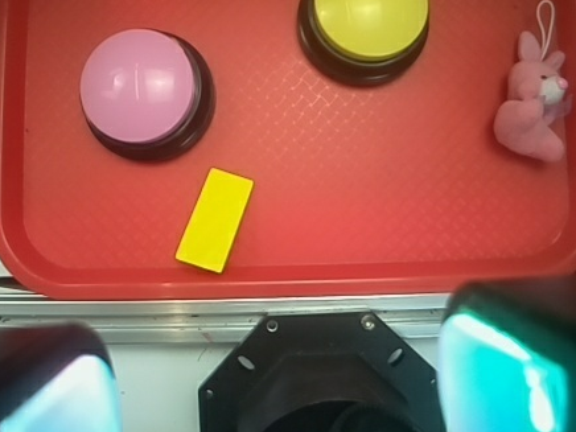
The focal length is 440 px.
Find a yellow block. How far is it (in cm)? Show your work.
Pixel: (206, 242)
Endpoints: (198, 266), (231, 174)
Apparent size = √((231 − 198)² + (266 − 174)²) = 98 px
Real size ≈ 6.4 cm
Depth = focal length × real size / apparent size = 440 × 6.4 / 98 = 28.7 cm
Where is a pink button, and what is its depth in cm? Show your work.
Pixel: (136, 85)
Endpoints: (138, 29), (138, 143)
Apparent size = 143 − 29 = 114 px
Real size ≈ 7.2 cm
Depth = focal length × real size / apparent size = 440 × 7.2 / 114 = 27.8 cm
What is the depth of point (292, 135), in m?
0.310
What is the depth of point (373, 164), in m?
0.311
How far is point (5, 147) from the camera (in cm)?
29.2
